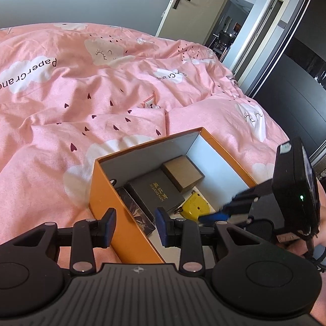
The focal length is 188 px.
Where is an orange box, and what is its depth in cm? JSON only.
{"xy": [110, 200], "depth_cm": 20.2}
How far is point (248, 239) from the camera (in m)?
0.075
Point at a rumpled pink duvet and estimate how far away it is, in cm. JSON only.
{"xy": [62, 100], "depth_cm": 37.3}
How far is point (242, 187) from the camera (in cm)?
29.0
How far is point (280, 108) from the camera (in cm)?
141.4
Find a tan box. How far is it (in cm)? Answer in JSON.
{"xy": [182, 173], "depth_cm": 33.4}
